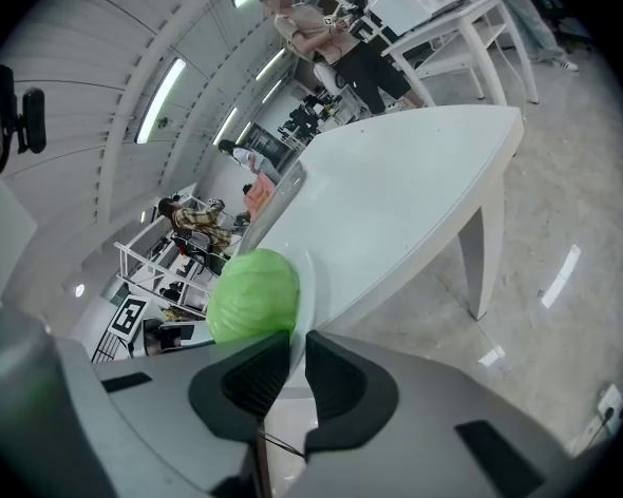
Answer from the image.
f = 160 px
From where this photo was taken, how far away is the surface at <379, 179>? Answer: 139mm
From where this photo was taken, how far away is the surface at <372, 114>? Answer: 2221mm
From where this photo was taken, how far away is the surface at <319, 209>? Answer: 209mm
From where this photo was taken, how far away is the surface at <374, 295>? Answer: 100mm
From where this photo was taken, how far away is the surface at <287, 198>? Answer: 335mm
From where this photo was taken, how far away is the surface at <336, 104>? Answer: 2625mm
